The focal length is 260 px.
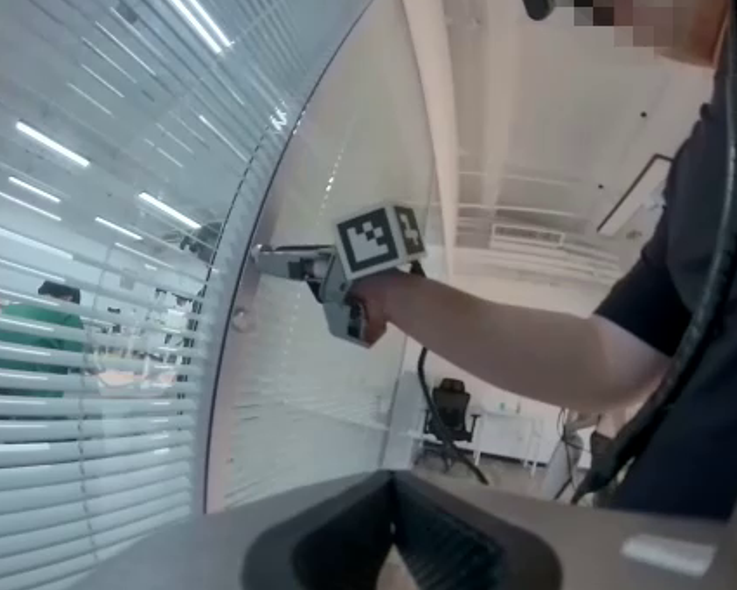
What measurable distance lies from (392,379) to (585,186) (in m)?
2.901

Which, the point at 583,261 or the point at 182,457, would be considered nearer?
the point at 182,457

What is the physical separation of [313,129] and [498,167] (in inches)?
106.39

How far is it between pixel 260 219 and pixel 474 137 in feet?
8.599

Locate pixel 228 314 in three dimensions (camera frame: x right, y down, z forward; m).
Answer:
(-0.194, 0.023, 0.338)

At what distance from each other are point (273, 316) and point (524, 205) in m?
3.418

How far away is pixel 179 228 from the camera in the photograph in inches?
10.70

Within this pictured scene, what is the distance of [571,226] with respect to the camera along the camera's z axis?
288.5 centimetres

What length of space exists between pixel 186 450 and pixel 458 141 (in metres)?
2.929

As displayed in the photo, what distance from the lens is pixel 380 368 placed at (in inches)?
39.21

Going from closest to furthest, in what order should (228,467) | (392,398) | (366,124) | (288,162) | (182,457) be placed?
(182,457), (228,467), (288,162), (366,124), (392,398)

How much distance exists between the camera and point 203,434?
289 mm

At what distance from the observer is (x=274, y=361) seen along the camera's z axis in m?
0.425

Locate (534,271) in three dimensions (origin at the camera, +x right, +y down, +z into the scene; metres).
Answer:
(2.145, -0.365, 3.088)

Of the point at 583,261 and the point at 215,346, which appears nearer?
the point at 215,346

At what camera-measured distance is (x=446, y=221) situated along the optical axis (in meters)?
2.276

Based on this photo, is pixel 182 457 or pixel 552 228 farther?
pixel 552 228

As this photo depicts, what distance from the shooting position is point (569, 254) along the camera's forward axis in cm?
289.7

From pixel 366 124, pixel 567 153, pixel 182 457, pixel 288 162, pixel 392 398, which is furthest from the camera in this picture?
pixel 567 153

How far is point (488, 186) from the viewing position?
2.815m

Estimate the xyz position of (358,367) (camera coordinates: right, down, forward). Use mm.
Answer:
(-33, 221, 784)

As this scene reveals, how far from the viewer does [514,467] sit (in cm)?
265.7

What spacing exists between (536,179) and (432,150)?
178.0cm
